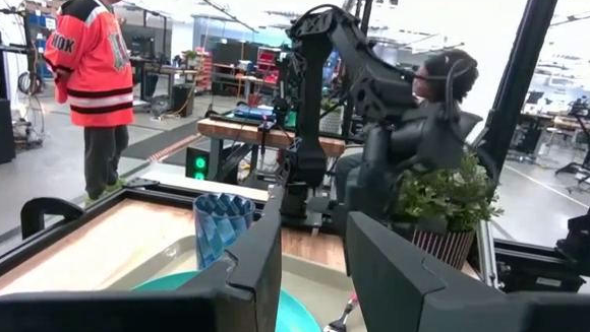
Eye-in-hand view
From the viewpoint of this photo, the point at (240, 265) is 0.07 m away.
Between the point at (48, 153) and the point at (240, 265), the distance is 3.98 m.
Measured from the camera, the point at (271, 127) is 1.77 m away.
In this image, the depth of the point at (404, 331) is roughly 0.07 m.
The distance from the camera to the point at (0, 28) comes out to 3.47 m.
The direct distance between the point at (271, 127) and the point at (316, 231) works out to 1.15 m.
